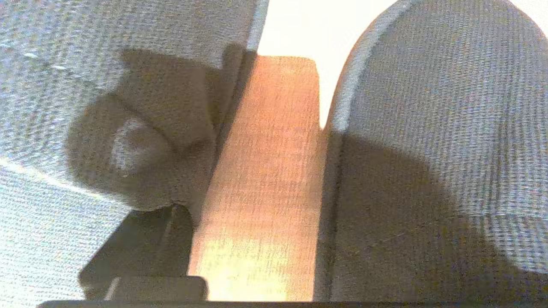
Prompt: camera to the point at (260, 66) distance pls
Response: Approximately 132 millimeters.

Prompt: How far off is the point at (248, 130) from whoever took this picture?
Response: Roughly 130 millimeters from the viewpoint.

